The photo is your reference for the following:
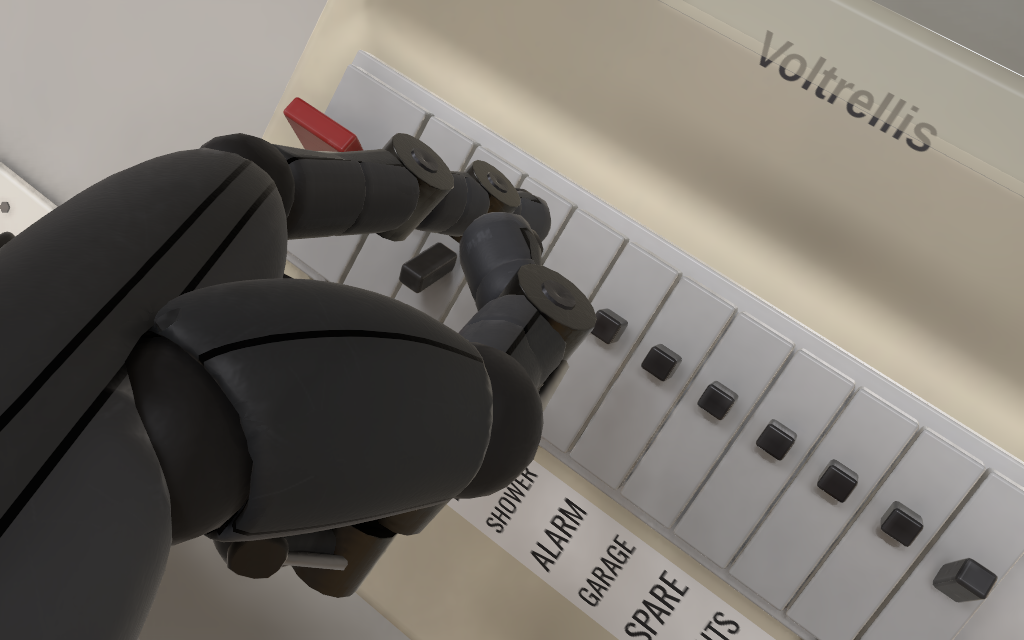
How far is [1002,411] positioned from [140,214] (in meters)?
0.218

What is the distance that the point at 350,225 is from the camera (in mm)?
137

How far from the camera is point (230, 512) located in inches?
3.24

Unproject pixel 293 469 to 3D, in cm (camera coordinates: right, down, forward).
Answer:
(-2.0, 1.3, 8.2)

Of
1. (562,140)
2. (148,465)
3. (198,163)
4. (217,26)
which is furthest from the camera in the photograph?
(217,26)

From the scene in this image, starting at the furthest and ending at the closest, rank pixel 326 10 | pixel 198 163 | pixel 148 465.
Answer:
pixel 326 10, pixel 198 163, pixel 148 465

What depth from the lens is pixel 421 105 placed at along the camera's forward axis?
282mm

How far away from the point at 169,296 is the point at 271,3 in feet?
1.130

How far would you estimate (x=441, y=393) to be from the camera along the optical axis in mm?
94

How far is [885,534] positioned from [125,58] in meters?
0.379

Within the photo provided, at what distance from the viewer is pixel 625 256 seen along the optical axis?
0.254m

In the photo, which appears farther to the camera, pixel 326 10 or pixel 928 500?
pixel 326 10

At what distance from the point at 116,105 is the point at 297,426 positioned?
1.315ft

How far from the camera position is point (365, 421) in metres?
0.086

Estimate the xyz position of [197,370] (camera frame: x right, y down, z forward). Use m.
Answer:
(-0.027, 0.004, 0.079)

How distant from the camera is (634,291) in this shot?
0.254 m

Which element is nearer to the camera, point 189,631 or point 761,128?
point 761,128

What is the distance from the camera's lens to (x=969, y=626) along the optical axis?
0.233 meters

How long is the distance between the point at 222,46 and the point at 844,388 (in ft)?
1.003

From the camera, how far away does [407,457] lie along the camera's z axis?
0.091 m

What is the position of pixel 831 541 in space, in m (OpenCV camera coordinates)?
(0.084, 0.058, 0.239)

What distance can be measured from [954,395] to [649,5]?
0.135m

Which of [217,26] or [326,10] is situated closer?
[326,10]
